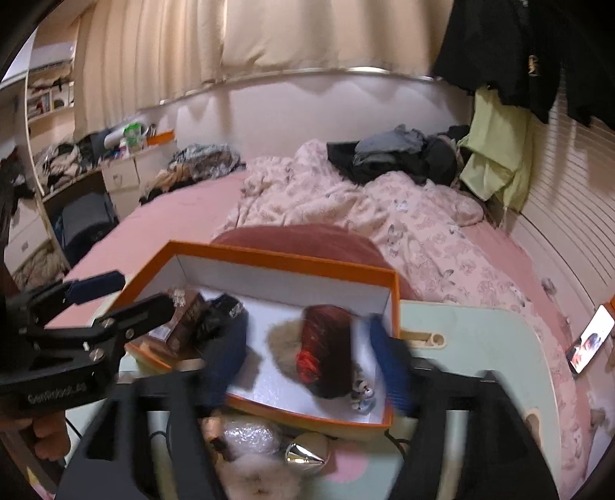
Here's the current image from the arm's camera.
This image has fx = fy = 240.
Q: Tell me how far into the scene pixel (435, 253) sits, measured from the camera.
a) 0.29m
b) 0.51m
c) 0.89m
A: b)
Q: Tell me how far into the scene pixel (423, 120) sits, measured from the camera.
a) 0.58m
b) 1.72m
c) 2.96m
d) 1.00m
A: d)
Q: Tell me how far into the scene pixel (141, 192) sits, measured from the camera.
a) 0.75m
b) 1.11m
A: b)
Q: Tell me how far into the scene pixel (333, 231) sits, measured from the camera.
a) 3.46m
b) 0.77m
c) 1.63m
d) 0.36m
A: d)
Q: Tell me how far into the scene pixel (184, 132) sits, measured from the camera.
a) 0.59m
b) 1.26m
A: b)
